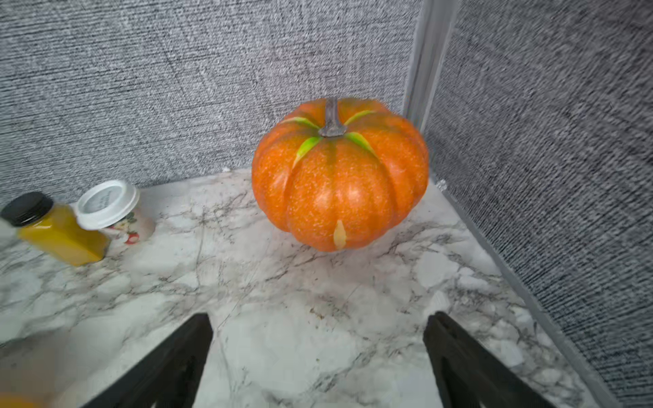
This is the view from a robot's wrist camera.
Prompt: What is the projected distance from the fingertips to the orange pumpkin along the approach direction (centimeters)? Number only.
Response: 15

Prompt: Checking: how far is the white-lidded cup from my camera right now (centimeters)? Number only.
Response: 30

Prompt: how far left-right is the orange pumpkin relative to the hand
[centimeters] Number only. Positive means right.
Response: +2

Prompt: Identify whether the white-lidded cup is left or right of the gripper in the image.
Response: left

